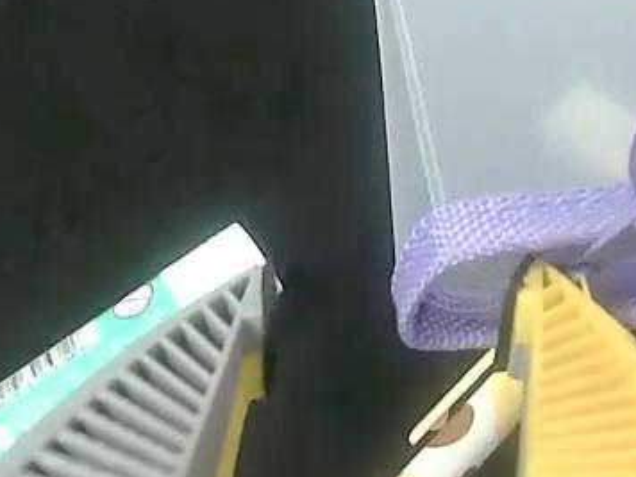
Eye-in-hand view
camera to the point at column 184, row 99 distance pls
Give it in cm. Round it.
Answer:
About 24 cm.
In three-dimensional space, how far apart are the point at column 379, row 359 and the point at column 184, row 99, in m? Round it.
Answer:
I get 0.10 m.
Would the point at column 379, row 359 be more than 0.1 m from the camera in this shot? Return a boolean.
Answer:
true
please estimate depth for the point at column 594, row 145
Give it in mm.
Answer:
About 212 mm from the camera.
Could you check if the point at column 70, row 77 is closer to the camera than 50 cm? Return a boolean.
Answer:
true
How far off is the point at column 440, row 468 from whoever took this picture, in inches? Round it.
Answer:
Depth: 7 in.
